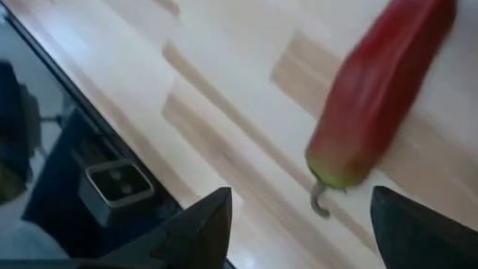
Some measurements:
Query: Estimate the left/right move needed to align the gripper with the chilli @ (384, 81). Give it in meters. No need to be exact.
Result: right: 0.04m
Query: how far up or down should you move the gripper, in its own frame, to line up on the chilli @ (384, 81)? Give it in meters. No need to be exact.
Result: up: 0.03m
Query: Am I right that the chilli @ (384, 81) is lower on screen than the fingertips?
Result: no
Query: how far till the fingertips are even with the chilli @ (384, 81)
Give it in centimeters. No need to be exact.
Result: 6cm
